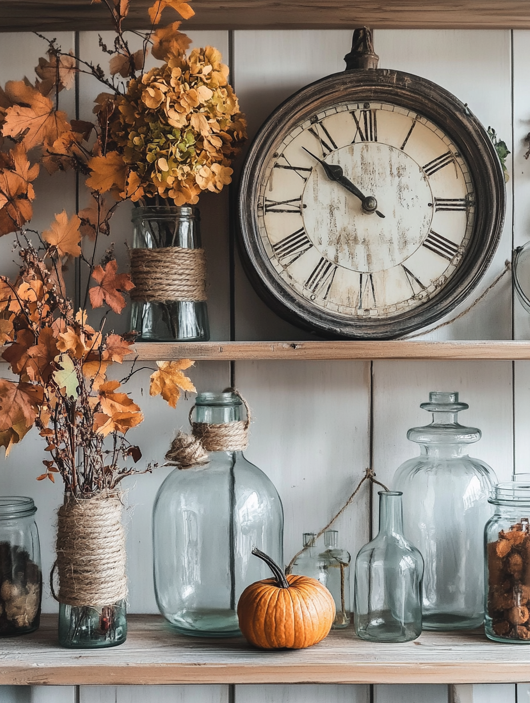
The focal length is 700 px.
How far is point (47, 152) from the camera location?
41.6 inches

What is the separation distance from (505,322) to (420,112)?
0.34 metres

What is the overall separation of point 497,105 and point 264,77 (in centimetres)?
36

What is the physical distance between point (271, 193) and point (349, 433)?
1.27 feet

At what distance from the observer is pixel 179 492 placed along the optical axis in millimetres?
1002

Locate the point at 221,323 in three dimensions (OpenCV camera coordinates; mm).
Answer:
(-67, -43, 1084)

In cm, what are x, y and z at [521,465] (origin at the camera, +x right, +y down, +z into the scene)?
(40, 18, 110)

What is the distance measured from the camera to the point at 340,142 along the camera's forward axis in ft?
3.35

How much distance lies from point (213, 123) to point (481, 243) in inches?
16.3

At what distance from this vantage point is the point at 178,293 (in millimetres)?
980

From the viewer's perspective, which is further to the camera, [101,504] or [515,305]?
[515,305]

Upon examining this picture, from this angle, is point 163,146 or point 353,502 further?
point 353,502

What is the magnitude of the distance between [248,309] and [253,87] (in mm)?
343

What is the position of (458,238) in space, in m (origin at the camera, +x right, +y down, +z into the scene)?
(0.28, -0.16, 1.02)

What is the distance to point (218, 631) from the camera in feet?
3.17

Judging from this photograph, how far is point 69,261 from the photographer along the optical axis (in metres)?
1.08

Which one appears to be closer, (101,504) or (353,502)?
(101,504)

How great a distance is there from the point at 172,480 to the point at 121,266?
0.34 m

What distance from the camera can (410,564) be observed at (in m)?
0.95

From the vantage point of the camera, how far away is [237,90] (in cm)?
108

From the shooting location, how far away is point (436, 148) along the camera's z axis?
1.02 m
